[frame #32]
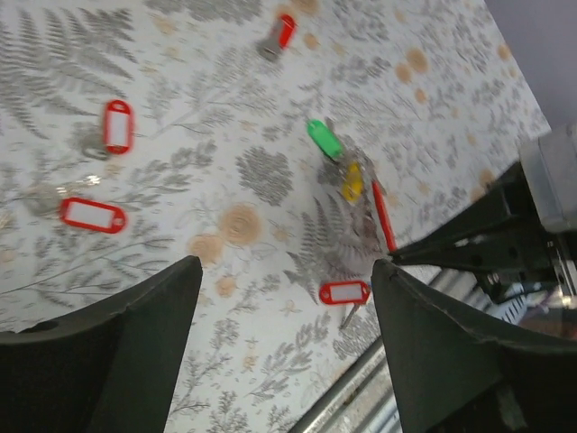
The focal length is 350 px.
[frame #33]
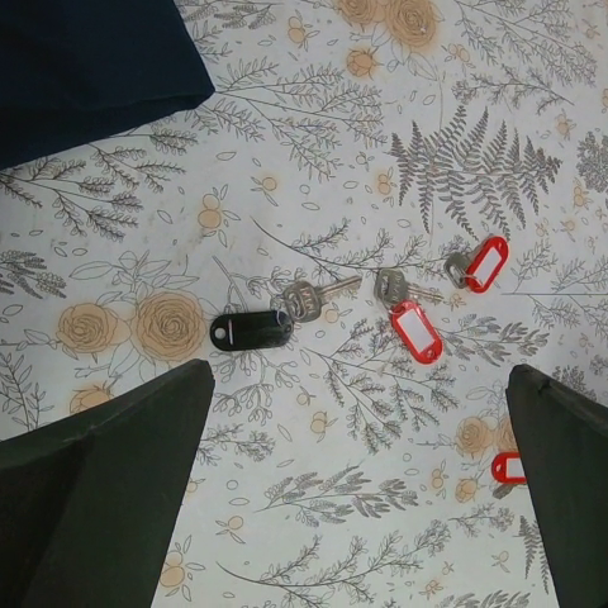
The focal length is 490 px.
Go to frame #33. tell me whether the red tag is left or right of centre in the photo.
Right
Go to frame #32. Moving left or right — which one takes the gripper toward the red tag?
Left
